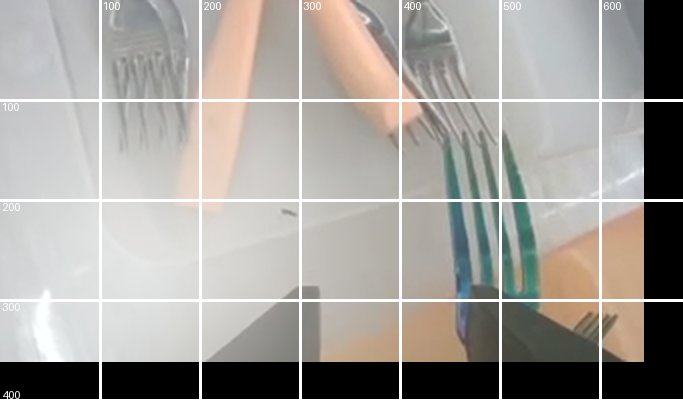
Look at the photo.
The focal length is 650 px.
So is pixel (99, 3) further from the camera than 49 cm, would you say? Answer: No.
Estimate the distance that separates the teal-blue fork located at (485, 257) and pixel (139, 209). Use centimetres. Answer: 12.9 cm.
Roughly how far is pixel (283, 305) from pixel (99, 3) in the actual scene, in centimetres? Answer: 19.8 cm.
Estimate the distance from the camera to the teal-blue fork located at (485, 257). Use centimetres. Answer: 18.8 cm.
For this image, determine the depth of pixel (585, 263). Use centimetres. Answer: 25.8 cm.
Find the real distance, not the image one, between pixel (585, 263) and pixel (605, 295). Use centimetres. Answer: 1.5 cm.
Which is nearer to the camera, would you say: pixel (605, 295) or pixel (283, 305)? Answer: Pixel (283, 305).
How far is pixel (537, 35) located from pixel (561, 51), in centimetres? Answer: 1.2 cm.
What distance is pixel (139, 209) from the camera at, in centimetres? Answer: 24.5 cm.
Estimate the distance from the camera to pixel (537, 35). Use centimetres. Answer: 27.6 cm.
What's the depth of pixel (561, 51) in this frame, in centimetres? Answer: 27.3 cm.
